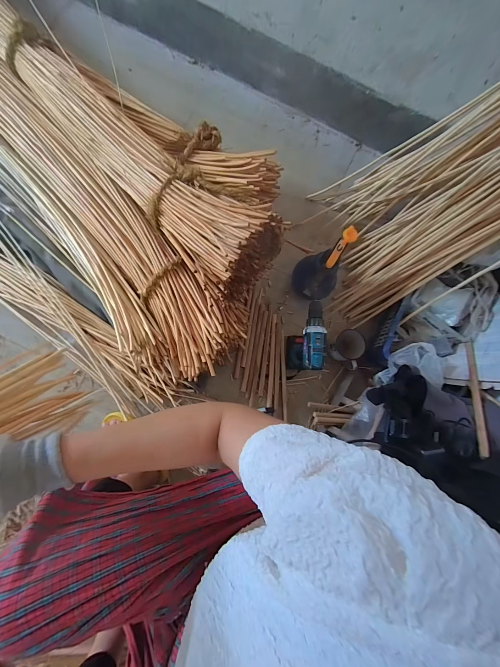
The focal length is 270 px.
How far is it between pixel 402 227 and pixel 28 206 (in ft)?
3.759

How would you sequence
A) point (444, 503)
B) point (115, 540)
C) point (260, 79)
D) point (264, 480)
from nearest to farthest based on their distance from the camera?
1. point (444, 503)
2. point (264, 480)
3. point (115, 540)
4. point (260, 79)

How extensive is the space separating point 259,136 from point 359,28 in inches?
14.68

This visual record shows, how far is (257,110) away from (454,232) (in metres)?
0.798

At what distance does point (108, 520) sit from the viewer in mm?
384

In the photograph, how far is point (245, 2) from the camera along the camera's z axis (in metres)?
0.805

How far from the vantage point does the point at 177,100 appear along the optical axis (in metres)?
0.976

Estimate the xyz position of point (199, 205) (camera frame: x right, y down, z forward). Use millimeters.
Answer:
(-115, -288, 612)

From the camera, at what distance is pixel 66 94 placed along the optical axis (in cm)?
71.3

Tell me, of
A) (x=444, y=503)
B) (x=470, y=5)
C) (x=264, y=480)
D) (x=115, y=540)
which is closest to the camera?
(x=444, y=503)

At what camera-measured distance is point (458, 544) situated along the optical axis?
11.5 cm

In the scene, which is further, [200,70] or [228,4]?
[200,70]

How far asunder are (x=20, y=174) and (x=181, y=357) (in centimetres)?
78.4

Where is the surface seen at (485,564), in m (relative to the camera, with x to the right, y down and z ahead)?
(0.100, 0.098, 0.110)

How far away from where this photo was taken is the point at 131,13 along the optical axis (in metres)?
0.958

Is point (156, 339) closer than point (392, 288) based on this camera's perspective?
Yes

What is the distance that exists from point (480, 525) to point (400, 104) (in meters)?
1.148

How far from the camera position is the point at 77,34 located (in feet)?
3.208

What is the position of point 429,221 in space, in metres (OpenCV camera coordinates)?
(0.498, -0.308, 0.761)

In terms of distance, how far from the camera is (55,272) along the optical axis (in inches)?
31.81

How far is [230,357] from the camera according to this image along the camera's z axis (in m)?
0.841

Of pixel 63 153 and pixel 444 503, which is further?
pixel 63 153

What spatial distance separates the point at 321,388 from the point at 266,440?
0.638 meters
